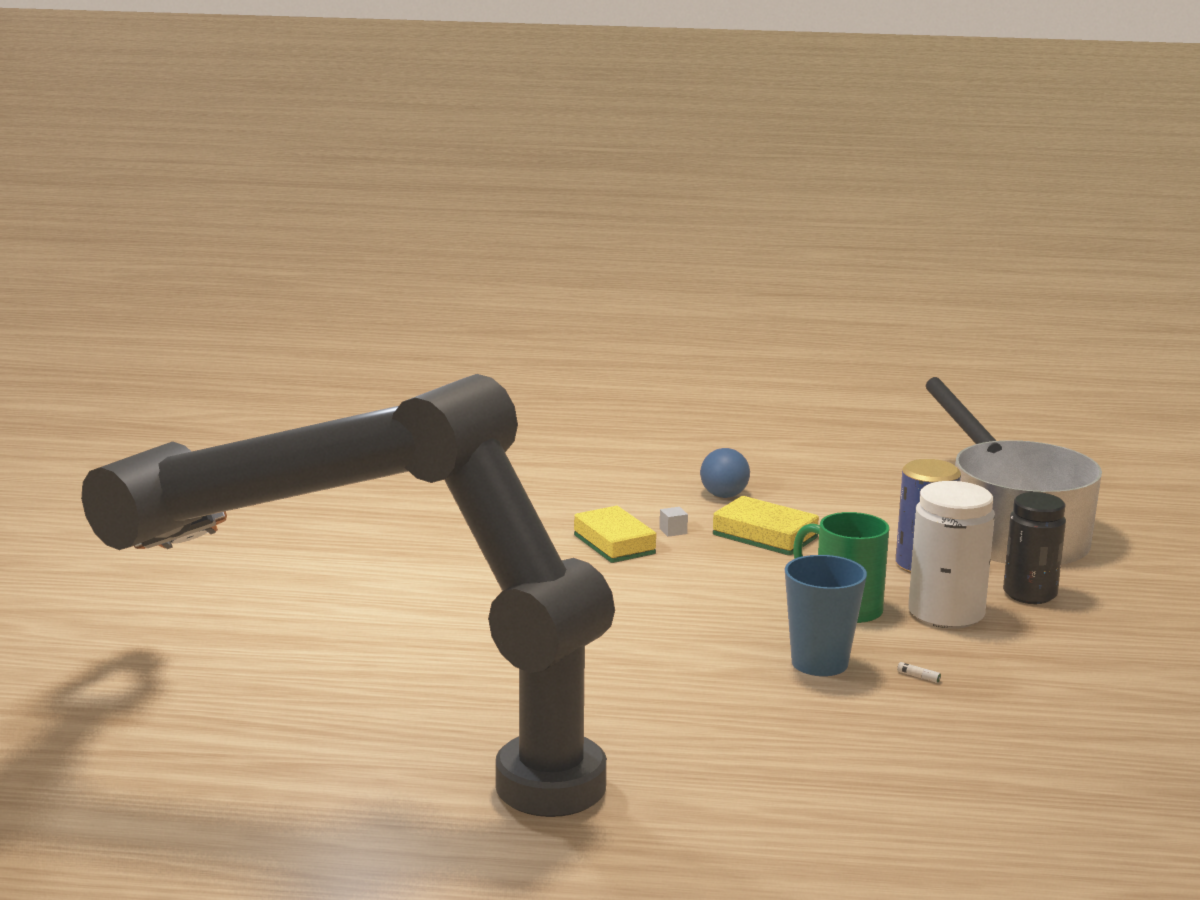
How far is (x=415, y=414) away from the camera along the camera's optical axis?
5.209ft

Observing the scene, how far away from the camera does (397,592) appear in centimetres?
206.5

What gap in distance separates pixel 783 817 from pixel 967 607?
447 millimetres

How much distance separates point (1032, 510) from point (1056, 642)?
14.8 centimetres

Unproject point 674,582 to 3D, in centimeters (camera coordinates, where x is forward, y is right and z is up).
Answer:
(210.1, 8.5, -15.0)

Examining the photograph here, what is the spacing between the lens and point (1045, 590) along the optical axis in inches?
80.69

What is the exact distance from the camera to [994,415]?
265.2 cm

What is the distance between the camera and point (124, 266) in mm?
3341

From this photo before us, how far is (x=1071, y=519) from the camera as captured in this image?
214.3 cm

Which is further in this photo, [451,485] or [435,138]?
[435,138]

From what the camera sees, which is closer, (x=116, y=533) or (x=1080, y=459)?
(x=116, y=533)

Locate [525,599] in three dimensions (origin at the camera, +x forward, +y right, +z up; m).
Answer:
(1.571, -0.063, -0.127)

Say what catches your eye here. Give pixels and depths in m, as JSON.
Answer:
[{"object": "ball", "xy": [725, 472], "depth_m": 2.305}, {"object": "jar", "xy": [1034, 548], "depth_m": 2.031}]

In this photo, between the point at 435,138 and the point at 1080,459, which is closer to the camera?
the point at 1080,459

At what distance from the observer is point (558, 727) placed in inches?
63.89

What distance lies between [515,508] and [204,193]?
8.189 ft

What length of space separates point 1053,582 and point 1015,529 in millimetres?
75

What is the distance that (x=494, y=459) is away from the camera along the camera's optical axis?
1.60 meters
